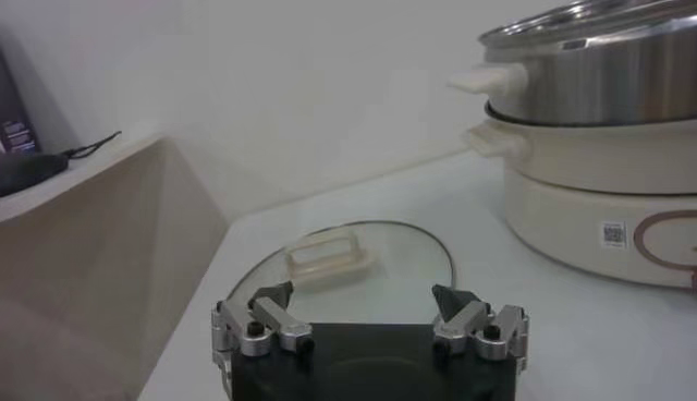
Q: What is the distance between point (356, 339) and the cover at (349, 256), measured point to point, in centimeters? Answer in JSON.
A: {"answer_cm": 25.4}
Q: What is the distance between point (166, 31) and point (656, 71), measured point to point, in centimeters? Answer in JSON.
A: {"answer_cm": 64.1}
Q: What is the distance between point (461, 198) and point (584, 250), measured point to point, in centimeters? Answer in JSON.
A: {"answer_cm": 22.1}
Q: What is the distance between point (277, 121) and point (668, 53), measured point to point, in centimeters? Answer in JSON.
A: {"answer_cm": 54.4}
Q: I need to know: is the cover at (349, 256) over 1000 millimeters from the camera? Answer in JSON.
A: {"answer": false}
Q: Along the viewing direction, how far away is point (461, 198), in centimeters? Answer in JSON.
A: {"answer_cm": 52.6}
